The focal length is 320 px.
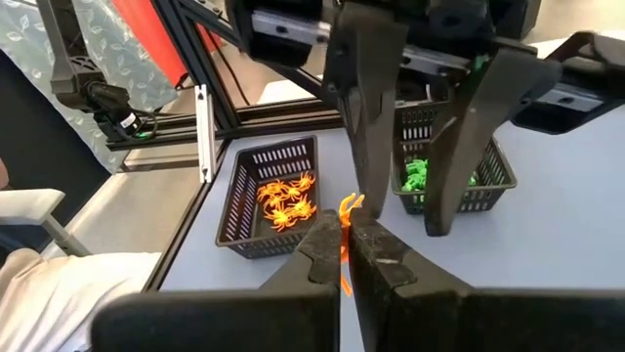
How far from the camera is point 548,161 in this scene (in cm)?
36.1

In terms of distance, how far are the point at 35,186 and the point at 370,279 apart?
2.116 m

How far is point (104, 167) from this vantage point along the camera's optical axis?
196.5cm

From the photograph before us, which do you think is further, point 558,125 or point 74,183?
point 74,183

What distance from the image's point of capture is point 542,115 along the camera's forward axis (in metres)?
0.177

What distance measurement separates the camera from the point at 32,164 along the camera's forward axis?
160.4 cm

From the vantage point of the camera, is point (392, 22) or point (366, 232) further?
point (392, 22)

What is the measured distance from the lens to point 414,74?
161 millimetres

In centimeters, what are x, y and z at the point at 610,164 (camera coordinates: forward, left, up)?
(33.8, -32.3, 1.0)

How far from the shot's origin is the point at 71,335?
2.104ft

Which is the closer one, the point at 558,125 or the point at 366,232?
the point at 366,232

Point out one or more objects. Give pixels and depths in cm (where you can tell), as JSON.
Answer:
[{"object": "orange spider", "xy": [348, 209]}, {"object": "orange tray", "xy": [276, 197], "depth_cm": 41.5}]

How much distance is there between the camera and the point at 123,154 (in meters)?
2.068

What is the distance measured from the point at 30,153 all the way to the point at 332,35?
204.8cm

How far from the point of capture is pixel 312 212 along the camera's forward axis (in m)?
0.383

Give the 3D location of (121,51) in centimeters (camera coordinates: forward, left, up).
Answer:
(204.3, 123.2, 79.5)

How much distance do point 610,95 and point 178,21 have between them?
456 millimetres

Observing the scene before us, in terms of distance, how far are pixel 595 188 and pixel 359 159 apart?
0.331 metres
